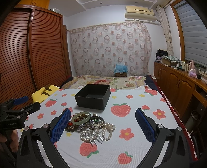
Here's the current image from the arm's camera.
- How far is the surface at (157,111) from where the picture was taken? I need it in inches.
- 9.9 inches
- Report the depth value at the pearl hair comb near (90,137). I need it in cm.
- 20.2 centimetres
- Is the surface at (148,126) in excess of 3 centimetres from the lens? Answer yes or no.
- yes
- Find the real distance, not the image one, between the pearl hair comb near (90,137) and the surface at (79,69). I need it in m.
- 2.380 metres
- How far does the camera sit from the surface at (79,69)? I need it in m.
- 2.367 metres
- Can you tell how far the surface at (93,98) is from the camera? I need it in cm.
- 29.8 centimetres
